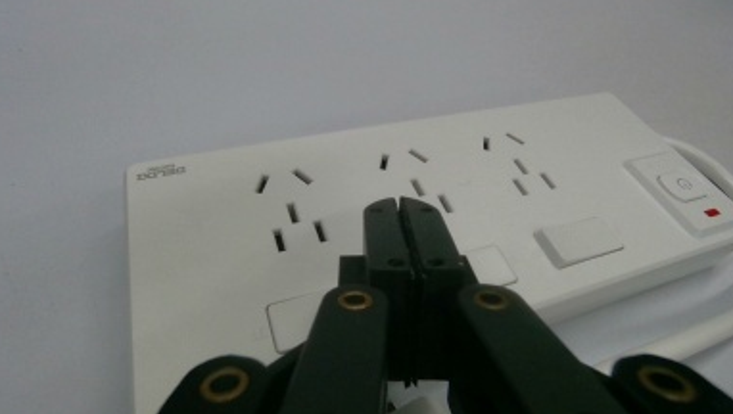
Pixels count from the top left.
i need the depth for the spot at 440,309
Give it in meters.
Around 0.079 meters.
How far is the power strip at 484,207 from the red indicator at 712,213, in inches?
Somewhere around 3.4 inches.
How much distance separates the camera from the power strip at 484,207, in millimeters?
Roughly 143 millimeters from the viewpoint.
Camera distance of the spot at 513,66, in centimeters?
About 25.3 centimeters from the camera.
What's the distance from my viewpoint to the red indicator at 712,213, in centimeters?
The depth is 15.3 centimeters.
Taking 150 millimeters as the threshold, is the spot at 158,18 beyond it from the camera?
Yes
